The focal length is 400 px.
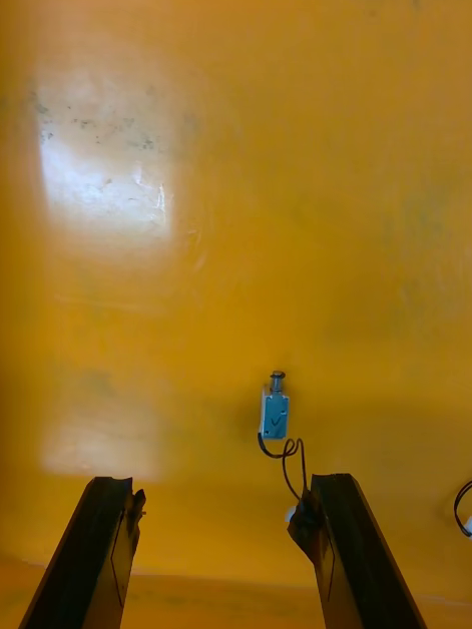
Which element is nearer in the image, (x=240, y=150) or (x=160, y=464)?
(x=240, y=150)

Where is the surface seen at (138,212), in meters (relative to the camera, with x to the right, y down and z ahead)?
(-0.039, -0.041, 0.155)

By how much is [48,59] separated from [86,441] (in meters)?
0.157

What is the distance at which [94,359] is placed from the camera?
0.554 ft

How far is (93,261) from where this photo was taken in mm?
159

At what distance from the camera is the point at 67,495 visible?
7.27 inches

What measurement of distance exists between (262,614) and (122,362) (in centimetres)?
13.5

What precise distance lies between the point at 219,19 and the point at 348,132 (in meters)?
0.063

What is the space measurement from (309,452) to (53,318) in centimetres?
12.7

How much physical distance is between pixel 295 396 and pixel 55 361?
4.14 inches

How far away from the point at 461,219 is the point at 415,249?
2.1 centimetres

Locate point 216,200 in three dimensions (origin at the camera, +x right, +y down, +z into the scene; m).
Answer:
(-0.008, -0.045, 0.154)

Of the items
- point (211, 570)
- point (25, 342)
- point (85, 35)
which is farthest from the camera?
point (211, 570)

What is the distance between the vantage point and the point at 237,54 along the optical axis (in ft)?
0.466

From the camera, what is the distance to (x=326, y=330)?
16.7 centimetres

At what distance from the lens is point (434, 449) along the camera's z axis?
0.180m

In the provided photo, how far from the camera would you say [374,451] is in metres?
0.180

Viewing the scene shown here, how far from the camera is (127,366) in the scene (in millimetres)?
170

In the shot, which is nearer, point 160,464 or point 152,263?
point 152,263

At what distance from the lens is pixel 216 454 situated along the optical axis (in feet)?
0.590

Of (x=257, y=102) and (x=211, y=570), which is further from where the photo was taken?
(x=211, y=570)

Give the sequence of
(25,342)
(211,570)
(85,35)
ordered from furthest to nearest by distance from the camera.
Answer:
(211,570)
(25,342)
(85,35)

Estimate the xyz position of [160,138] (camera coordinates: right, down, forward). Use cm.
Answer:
(-2.9, -6.8, 14.8)
